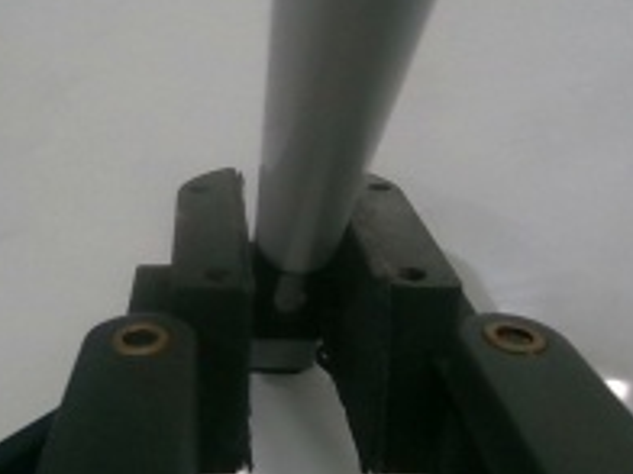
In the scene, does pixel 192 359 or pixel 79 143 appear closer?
pixel 192 359

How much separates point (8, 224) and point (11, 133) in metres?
0.025

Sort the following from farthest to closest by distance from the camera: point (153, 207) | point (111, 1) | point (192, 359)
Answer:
point (111, 1)
point (153, 207)
point (192, 359)

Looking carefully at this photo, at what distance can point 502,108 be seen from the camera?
0.397 ft

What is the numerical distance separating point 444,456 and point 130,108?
0.107 m

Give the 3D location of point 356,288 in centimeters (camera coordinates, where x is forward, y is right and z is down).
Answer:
(8.4, 0.4, 0.6)

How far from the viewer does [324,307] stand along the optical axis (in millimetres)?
94

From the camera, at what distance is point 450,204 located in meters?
0.119

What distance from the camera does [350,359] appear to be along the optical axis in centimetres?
8.7

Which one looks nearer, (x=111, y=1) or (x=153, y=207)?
(x=153, y=207)

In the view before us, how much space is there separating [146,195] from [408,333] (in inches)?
3.28

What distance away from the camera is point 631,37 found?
11.7 cm

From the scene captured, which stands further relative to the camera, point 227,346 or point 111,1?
point 111,1

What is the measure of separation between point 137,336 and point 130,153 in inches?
3.34

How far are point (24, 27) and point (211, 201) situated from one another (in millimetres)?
115

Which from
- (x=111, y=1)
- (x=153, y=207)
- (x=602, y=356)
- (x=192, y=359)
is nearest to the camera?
(x=192, y=359)

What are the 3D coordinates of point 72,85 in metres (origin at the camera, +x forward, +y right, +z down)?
(0.164, -0.059, -0.037)

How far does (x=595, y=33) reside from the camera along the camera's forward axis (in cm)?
11.9

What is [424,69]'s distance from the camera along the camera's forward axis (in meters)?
0.130

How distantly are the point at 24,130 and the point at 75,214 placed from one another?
0.108 ft

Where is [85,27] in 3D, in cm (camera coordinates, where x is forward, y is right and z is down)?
(16.9, -5.8, -5.3)

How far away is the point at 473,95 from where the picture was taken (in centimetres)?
12.4

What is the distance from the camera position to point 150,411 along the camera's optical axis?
0.200 feet
